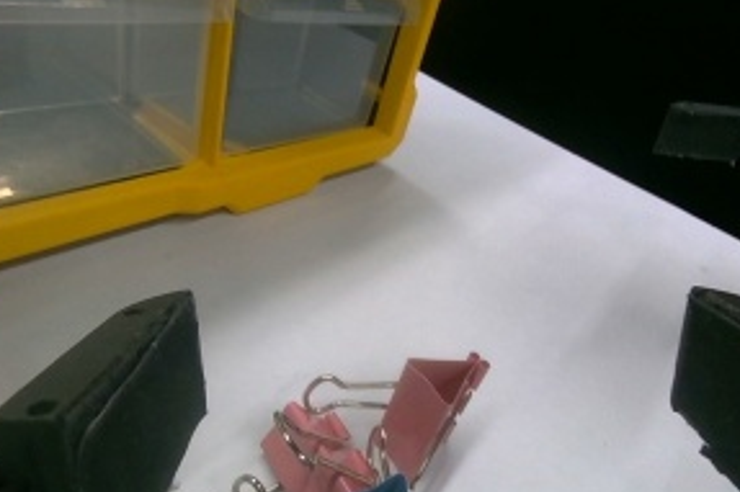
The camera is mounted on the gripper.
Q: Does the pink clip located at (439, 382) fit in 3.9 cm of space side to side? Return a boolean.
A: true
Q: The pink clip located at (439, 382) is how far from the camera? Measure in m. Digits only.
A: 0.176
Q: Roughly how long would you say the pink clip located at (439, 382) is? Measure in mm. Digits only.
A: 39
